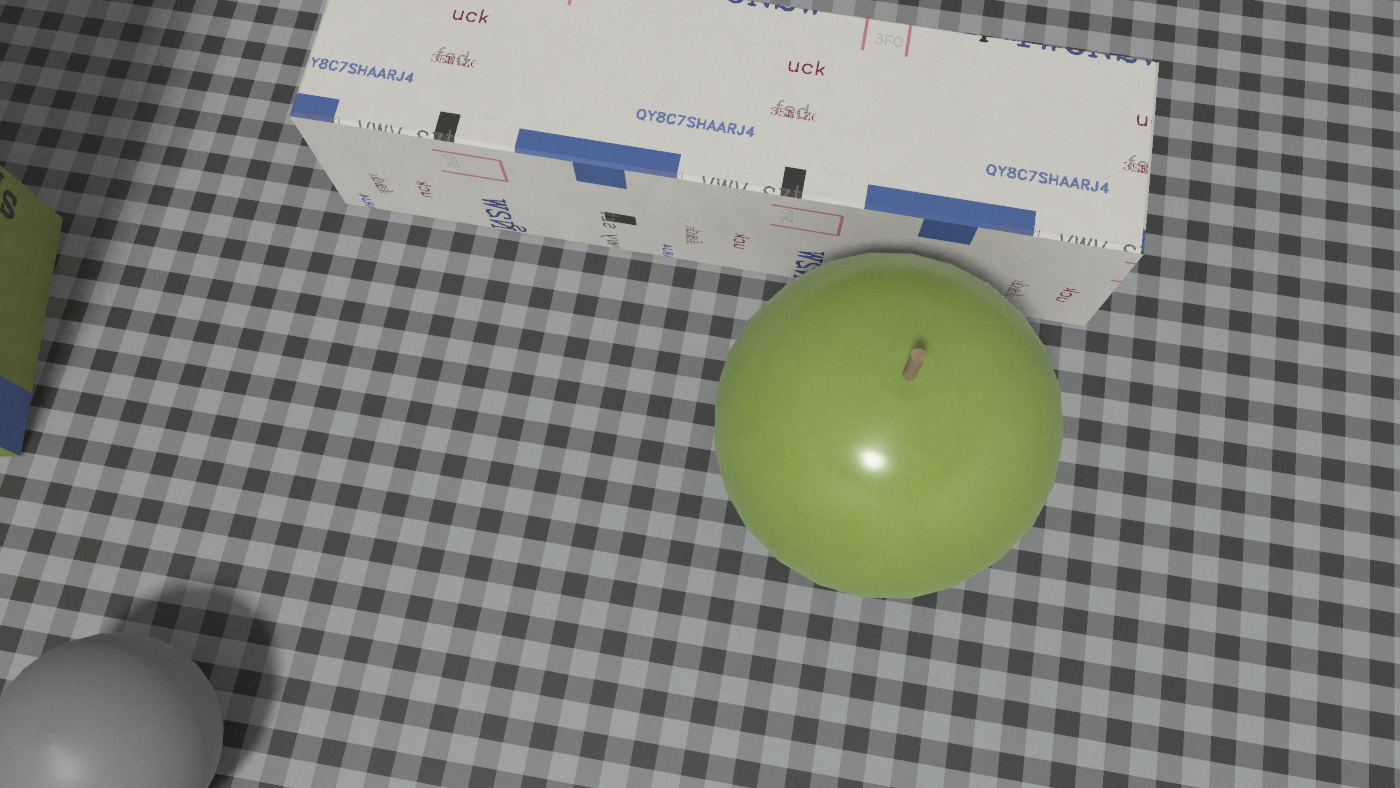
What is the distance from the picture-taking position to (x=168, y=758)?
0.22 meters

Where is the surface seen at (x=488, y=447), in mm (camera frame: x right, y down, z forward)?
(-49, 12, 276)

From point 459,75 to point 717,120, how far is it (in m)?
0.06

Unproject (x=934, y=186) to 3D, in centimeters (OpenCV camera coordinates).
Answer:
(4.9, -4.3, 24.8)

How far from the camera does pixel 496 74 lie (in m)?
0.26

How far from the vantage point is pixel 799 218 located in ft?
0.84

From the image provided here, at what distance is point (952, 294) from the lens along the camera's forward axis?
222 millimetres

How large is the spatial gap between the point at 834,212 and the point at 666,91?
45mm

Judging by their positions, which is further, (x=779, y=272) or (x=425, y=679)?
(x=779, y=272)

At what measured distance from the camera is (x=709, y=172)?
0.819 ft

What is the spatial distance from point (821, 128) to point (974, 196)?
0.04m

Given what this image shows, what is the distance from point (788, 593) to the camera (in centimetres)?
26.5

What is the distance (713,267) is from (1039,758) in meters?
0.13

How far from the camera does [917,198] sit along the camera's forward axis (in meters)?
0.25

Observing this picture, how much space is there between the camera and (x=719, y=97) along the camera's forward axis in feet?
0.84

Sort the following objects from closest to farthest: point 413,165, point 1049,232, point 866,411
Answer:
point 866,411, point 1049,232, point 413,165

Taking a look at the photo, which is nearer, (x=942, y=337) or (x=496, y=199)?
(x=942, y=337)
